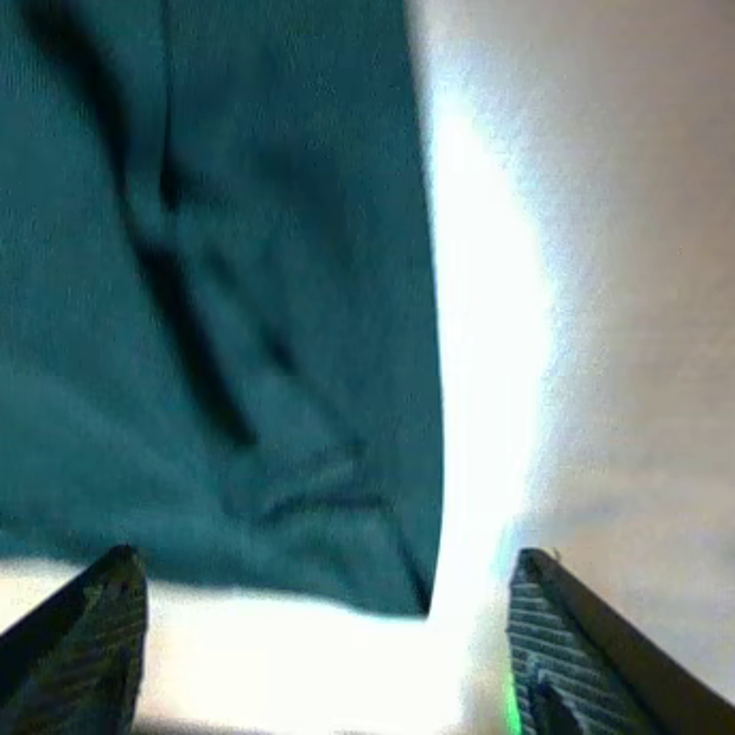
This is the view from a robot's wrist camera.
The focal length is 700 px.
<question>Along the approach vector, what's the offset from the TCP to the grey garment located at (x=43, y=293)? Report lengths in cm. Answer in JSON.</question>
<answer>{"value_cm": 14}</answer>
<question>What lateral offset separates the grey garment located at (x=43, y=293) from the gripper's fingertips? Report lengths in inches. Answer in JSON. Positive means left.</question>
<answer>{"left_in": 4}</answer>
